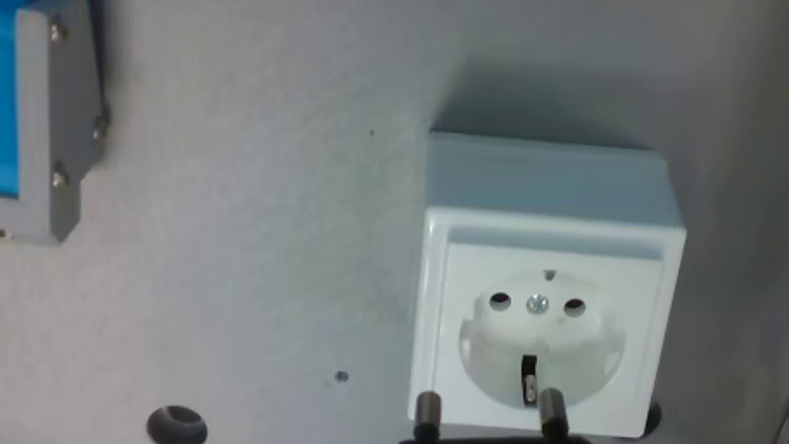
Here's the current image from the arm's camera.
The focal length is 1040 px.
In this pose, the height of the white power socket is 50 millimeters.
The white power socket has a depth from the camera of 240 millimeters.
